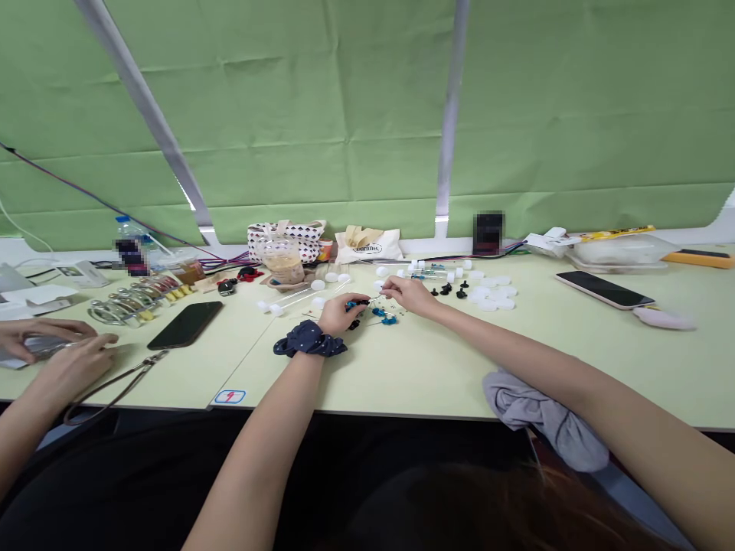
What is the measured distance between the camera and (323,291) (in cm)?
57.6

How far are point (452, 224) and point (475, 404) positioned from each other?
1.953 ft

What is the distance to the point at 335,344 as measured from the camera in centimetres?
36.8

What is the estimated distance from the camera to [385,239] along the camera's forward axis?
2.362 feet

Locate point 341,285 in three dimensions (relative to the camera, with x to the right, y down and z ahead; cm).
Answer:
(-6.4, 3.4, 59.6)

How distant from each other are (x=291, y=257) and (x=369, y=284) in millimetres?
211

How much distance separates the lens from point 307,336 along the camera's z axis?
0.357m

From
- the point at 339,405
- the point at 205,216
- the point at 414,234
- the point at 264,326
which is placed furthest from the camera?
the point at 205,216

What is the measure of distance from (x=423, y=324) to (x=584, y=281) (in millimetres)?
410

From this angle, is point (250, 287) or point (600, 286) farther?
point (250, 287)

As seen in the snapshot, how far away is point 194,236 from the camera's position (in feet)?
2.677

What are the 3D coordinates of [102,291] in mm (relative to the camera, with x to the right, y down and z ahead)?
(-821, 67, 772)

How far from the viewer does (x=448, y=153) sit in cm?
64.1

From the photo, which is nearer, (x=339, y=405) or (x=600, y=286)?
(x=339, y=405)

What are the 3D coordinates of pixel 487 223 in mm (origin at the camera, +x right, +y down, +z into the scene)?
(352, -201, 706)

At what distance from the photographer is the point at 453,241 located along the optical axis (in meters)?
0.740

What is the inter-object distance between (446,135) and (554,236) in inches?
17.71

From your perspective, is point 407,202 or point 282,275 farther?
point 407,202

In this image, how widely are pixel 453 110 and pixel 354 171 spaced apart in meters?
0.294

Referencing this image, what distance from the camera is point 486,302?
0.498 m

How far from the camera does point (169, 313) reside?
0.589 m

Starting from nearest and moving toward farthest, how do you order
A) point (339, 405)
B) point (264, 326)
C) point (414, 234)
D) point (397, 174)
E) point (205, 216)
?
point (339, 405), point (264, 326), point (397, 174), point (414, 234), point (205, 216)

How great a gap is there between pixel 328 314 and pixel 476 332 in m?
0.237
